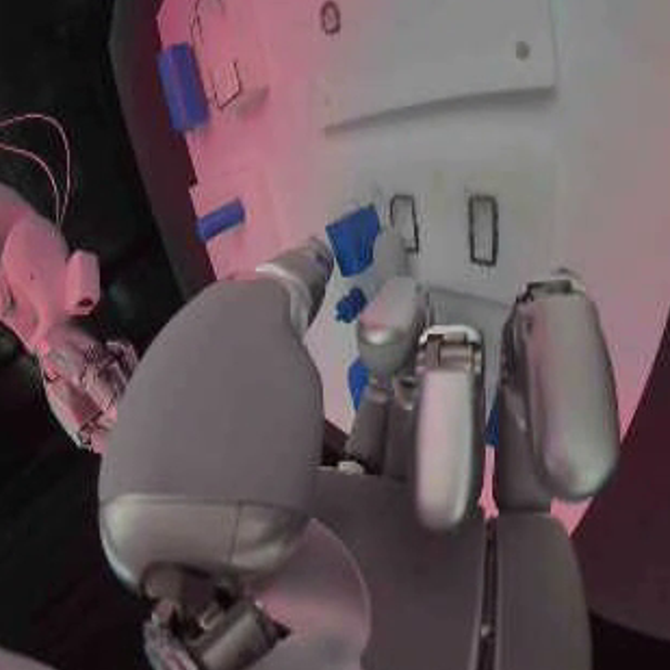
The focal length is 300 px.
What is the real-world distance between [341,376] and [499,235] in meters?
0.180

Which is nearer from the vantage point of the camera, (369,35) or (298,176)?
(369,35)

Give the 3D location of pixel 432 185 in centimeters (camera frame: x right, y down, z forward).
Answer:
(4.2, -5.1, 11.6)

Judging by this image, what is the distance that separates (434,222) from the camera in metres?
0.123

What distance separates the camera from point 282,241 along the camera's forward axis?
22.0 centimetres

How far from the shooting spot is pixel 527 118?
81 millimetres

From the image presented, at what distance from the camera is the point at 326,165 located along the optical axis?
15.6cm

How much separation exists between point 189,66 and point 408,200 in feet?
0.692

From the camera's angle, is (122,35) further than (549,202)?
Yes

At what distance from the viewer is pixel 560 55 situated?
0.205ft

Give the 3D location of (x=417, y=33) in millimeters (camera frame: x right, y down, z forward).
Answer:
(32, -91, 86)

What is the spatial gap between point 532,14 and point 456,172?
0.057 metres

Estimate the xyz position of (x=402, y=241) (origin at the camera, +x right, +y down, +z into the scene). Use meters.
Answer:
(0.033, -0.036, 0.137)

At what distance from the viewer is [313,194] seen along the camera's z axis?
0.173 m

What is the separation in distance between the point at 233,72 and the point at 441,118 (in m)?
0.130

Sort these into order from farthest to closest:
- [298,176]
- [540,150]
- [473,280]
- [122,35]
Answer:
[122,35] > [298,176] > [473,280] > [540,150]

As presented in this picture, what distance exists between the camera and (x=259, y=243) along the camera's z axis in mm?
242

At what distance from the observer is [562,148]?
7.7 centimetres

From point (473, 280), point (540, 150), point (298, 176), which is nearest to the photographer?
point (540, 150)

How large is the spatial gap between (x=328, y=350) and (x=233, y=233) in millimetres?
127

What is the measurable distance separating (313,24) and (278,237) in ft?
0.424

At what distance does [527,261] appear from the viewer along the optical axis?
0.332 feet

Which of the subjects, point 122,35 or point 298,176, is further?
point 122,35
